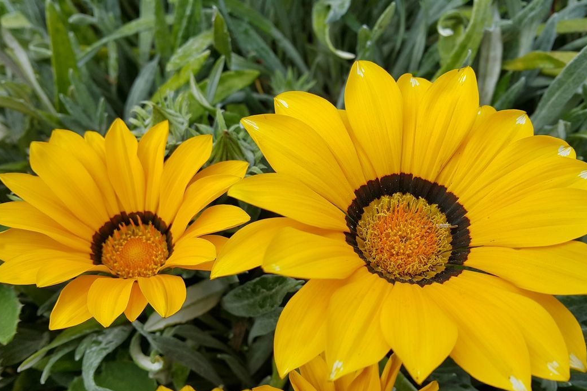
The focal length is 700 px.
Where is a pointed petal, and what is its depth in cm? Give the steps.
Pixel: (375, 115)
Edges: (362, 61), (390, 173)
Span in pixels = sqrt((390 - 362)**2 + (173 - 61)**2) = 115 px
Actual span ~ 2.8 cm
Depth = focal length * actual span / span in pixels = 700 * 2.8 / 115 = 17.0 cm
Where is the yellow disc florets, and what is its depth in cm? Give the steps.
Pixel: (404, 238)
Edges: (360, 218), (448, 257)
Span in pixels = sqrt((448 - 360)**2 + (257 - 218)**2) = 96 px
Actual span ~ 2.5 cm
Depth = focal length * actual span / span in pixels = 700 * 2.5 / 96 = 18.2 cm
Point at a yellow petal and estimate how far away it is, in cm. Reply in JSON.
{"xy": [550, 268], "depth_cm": 15.2}
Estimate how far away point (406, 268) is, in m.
0.178
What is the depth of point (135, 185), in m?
0.191
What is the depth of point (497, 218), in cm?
16.9
